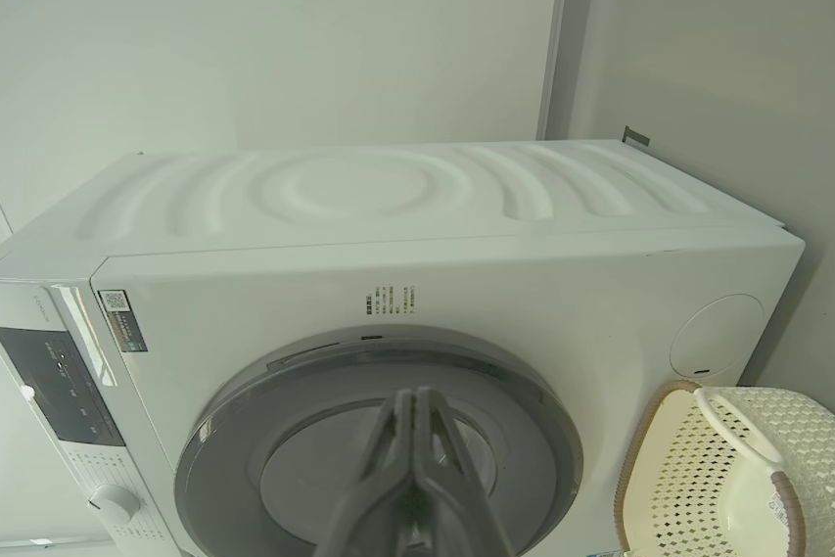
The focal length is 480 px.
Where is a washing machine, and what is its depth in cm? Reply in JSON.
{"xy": [240, 291], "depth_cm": 41.9}
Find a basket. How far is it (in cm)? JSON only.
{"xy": [762, 506], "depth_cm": 57.5}
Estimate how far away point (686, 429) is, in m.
0.586
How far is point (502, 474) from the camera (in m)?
0.584
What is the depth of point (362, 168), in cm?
58.9
